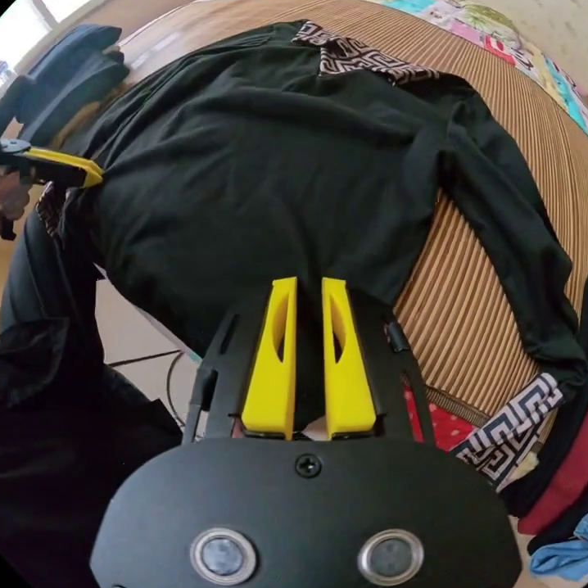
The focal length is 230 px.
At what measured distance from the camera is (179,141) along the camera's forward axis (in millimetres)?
240

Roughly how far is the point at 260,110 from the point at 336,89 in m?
0.12

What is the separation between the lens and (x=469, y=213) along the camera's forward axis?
0.21 metres

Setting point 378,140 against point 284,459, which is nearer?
point 284,459

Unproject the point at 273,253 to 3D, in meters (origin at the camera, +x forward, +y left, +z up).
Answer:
(0.207, 0.019, 0.037)

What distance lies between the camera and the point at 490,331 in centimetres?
19.6

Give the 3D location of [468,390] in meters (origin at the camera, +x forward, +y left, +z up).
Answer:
(0.184, -0.179, -0.101)

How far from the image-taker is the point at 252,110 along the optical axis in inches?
9.55

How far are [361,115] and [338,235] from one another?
0.564 feet

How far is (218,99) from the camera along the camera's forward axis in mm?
241

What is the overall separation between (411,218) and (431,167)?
0.07 m

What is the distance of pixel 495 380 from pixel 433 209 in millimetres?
204

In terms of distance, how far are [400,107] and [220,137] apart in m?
0.24

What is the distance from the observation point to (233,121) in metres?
0.24

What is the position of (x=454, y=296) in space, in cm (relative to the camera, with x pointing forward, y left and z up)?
(20.2, -16.4, -0.3)

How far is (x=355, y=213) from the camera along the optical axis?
21.6cm

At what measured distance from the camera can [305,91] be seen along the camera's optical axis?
246mm

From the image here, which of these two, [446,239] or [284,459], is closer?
[284,459]

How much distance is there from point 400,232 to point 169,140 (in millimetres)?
314

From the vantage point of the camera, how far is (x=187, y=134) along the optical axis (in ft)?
0.79
